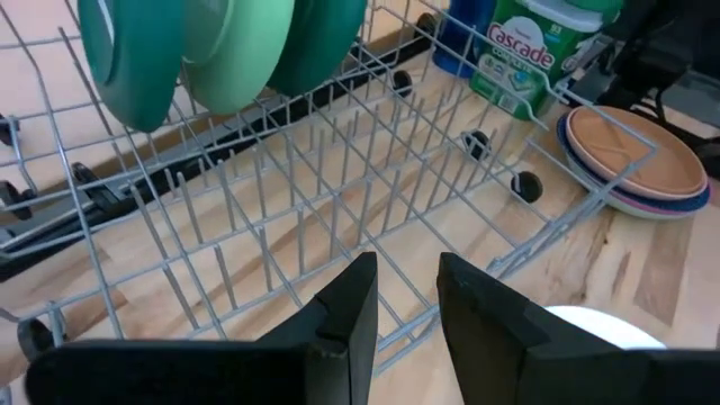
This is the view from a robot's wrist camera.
<question>Along the viewing direction, how far away is the spot at pixel (107, 191)? A rough figure will do. Say it as you would aloud.</question>
<answer>thirty-nine centimetres</answer>
<question>For this image, determine the depth of the spot at pixel (43, 189). A rough figure will do. Say it as you would aloud.</question>
<answer>thirty-eight centimetres</answer>
<question>Quick one: depth of the spot at pixel (640, 258)? A rough figure will do. Say it as you would aloud.</question>
<answer>forty-seven centimetres</answer>
<question>the depth at the spot at pixel (476, 249)? A rough figure will do. Say it as you would aloud.</question>
<answer>forty-four centimetres</answer>
<question>Does the spot at pixel (628, 91) lie farther from the camera than the spot at pixel (149, 201)? True or false?</question>
<answer>true</answer>
<question>How distant is the spot at pixel (149, 201) from the spot at pixel (476, 249)? A rough figure will do. Say it as you would aloud.</question>
<answer>thirty-eight centimetres</answer>
<question>please estimate depth for the spot at pixel (691, 180)
A rough figure will do. Say it as you would aloud.</question>
<answer>fifty centimetres</answer>
<question>Kindly provide the distance between the spot at pixel (43, 189) and the spot at pixel (640, 258). A rough figure will do. Say it as you would aloud.</question>
<answer>seventy-one centimetres</answer>
